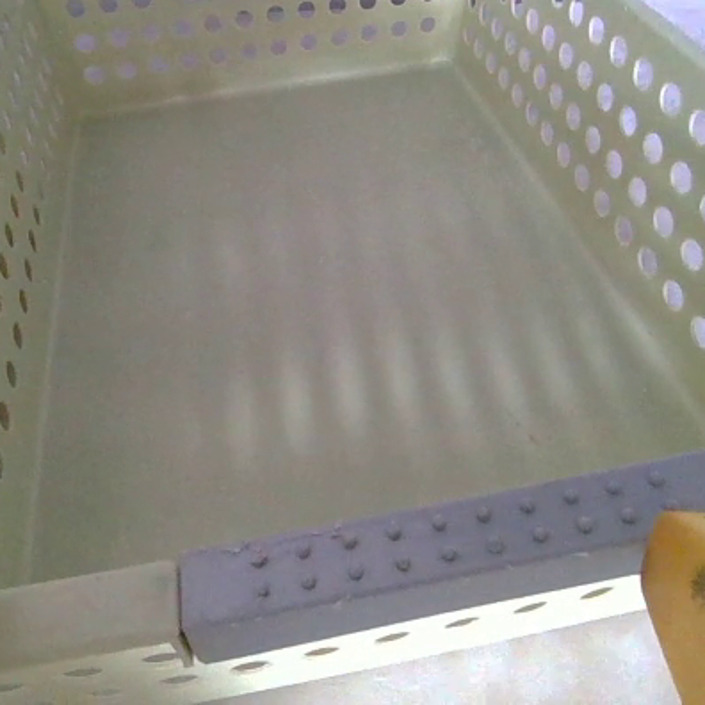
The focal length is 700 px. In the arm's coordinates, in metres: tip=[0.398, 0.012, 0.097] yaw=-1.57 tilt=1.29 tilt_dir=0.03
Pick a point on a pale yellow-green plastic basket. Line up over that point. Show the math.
Pale yellow-green plastic basket: at (299, 219)
Where the gripper would land: (305, 566)
Offset right in the image: about -0.007 m
Offset up in the image: about 0.172 m
Image right, in the arm's axes = (cos(yaw), sin(yaw)) = (cos(-1.57), sin(-1.57)) = (0.001, -1.000)
Image up, in the arm's axes = (-sin(yaw), cos(yaw)) = (1.000, 0.001)
Move = offset right * image right + offset up * image up = -0.007 * (0.001, -1.000) + 0.172 * (1.000, 0.001) = (0.172, 0.007) m
New position = tip + move = (0.398, 0.012) + (0.172, 0.007) = (0.570, 0.019) m
Distance to move = sqrt(0.172^2 + 0.007^2) = 0.172 m
Lined up already (within 0.02 m)? 0.172 >= 0.02, so no
